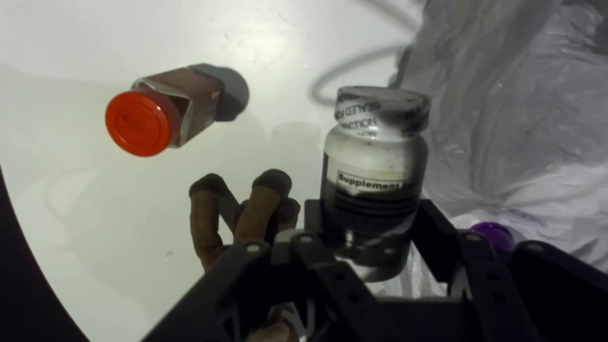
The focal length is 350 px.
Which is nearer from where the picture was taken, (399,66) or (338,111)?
(338,111)

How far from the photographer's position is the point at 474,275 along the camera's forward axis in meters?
0.10

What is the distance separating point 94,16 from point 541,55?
0.37 m

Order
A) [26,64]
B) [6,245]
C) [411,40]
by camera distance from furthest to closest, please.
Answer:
[6,245]
[26,64]
[411,40]

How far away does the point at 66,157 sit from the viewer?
1.192ft

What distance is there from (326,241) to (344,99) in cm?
6.5

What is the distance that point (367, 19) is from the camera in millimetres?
279

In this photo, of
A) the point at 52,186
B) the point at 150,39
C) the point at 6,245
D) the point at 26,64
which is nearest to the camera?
the point at 150,39

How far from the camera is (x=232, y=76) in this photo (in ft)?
1.01

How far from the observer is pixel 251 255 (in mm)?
112

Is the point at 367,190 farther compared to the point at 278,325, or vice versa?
the point at 278,325

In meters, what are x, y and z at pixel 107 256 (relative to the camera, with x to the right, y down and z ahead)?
(-0.234, 0.099, 0.412)

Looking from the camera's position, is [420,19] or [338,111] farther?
[420,19]

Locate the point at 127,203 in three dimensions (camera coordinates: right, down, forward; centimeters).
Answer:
(-19.3, 3.3, 37.7)

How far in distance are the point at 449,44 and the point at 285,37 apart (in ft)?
0.42

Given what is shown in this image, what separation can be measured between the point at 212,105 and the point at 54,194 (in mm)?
235

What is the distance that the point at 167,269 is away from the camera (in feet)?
1.34

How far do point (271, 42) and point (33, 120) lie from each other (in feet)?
0.84

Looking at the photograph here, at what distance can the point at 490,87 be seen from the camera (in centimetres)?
27.8

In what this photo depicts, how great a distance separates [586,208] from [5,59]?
1.806 feet

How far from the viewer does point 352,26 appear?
28.2 cm

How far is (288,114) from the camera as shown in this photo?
1.043 feet

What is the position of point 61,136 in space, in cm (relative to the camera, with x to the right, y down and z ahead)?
(-24.8, -3.8, 35.3)
